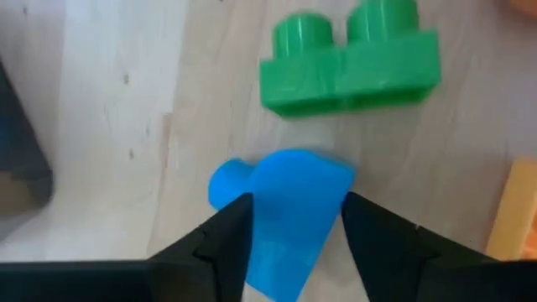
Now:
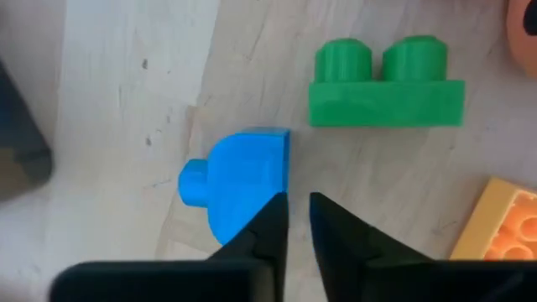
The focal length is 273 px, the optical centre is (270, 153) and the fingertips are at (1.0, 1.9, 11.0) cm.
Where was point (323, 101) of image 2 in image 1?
[280, 76]
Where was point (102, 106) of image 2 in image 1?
[93, 123]
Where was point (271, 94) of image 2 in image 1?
[239, 95]
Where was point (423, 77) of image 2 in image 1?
[391, 36]
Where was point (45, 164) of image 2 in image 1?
[47, 184]
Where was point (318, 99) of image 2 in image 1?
[274, 75]
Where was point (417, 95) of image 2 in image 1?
[383, 54]
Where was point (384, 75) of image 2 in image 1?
[349, 42]
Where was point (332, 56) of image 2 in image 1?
[287, 29]
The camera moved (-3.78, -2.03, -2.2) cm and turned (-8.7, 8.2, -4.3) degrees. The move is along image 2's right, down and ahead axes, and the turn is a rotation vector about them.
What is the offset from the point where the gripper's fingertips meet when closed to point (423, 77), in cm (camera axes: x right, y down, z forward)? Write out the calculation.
Same point in image 1: (391, 36)
Lens distortion: small
With the camera's turn undone = (391, 36) rotated by (8.7, -8.2, 4.3) degrees = (364, 0)
Shift in y = 0 − 77 = -77 px
Pixels from centre = 0 − 153 = -153 px
Depth = (focal length × move down − pixels from centre × move ahead) ÷ shift = (273 × (-2.03) − (-153) × (-2.2)) ÷ (-77) = (-554.19 − 336.6) ÷ (-77) = -890.79 ÷ (-77) = 11.6 cm
Right of the camera = (x − centre x) × depth ÷ focal length = (423 − 270) × 11.6 ÷ 273 = 6.5 cm
Down from the camera = (y − centre y) × depth ÷ focal length = (77 − 153) × 11.6 ÷ 273 = -3.2 cm
From the fingertips = (right, down, depth) − fingertips = (6.5, -3.2, 11.6) − (1.0, 1.9, 11.0) = (5.5, -5.1, 0.6) cm
Between the fingers? no
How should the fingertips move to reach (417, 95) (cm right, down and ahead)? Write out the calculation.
Same point in image 1: (383, 54)
Lens distortion: small
With the camera's turn undone = (383, 54) rotated by (8.7, -8.2, 4.3) degrees = (354, 18)
Shift in y = 18 − 95 = -77 px
Pixels from centre = 18 − 153 = -135 px
Depth = (focal length × move down − pixels from centre × move ahead) ÷ shift = (273 × (-2.03) − (-135) × (-2.2)) ÷ (-77) = (-554.19 − 297) ÷ (-77) = -851.19 ÷ (-77) = 11.1 cm
Right of the camera = (x − centre x) × depth ÷ focal length = (417 − 270) × 11.1 ÷ 273 = 6.0 cm
Down from the camera = (y − centre y) × depth ÷ focal length = (95 − 153) × 11.1 ÷ 273 = -2.4 cm
From the fingertips = (right, down, depth) − fingertips = (6.0, -2.4, 11.1) − (1.0, 1.9, 11.0) = (5.0, -4.3, 0.1) cm
Between the fingers? no
